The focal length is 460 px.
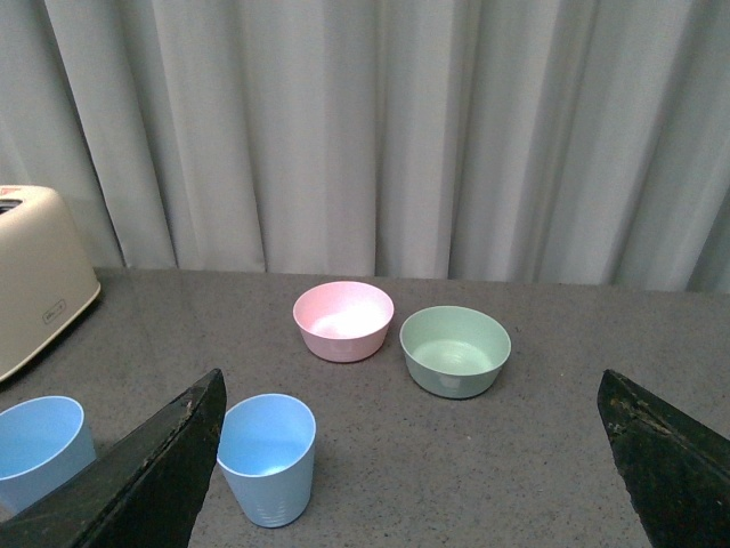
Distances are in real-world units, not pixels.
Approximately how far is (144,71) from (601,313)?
68.6 cm

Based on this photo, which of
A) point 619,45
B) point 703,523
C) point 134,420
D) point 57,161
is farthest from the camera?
point 57,161

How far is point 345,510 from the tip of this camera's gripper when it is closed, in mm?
319

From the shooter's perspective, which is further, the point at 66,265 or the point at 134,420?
the point at 66,265

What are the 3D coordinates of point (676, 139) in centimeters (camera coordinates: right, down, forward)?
(41.6, -18.7, 60.1)

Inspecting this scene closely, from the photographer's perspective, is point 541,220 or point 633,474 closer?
point 633,474

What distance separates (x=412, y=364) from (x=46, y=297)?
1.442 ft

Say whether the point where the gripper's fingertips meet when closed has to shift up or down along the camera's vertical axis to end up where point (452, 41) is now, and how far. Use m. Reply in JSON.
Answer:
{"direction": "up", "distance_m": 0.301}

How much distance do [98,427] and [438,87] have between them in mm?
535

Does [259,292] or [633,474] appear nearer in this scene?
[633,474]

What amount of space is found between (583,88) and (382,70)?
0.262 meters

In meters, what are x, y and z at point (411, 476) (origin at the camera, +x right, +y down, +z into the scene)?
(0.040, 0.173, 0.397)

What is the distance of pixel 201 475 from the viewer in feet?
0.286

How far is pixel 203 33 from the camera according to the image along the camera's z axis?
53.2 centimetres

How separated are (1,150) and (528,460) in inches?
30.02

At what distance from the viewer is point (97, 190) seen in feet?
2.166

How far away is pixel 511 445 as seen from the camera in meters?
0.426

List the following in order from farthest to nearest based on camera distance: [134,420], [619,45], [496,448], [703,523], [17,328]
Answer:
[619,45] → [17,328] → [134,420] → [496,448] → [703,523]

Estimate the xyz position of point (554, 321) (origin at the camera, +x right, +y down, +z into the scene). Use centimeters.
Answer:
(25.0, 5.5, 59.9)

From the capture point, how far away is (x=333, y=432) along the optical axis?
1.447 feet

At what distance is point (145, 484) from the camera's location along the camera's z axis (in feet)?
0.227

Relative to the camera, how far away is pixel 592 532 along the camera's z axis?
35.3 cm

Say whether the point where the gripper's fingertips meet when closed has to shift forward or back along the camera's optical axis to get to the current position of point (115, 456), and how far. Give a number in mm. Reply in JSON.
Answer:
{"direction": "back", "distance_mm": 29}

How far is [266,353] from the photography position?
54.2 centimetres

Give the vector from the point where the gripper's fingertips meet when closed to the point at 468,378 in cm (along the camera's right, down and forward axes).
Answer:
(9.3, 7.5, 34.6)

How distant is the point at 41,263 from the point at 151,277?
17.5 cm

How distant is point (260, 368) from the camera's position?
1.707ft
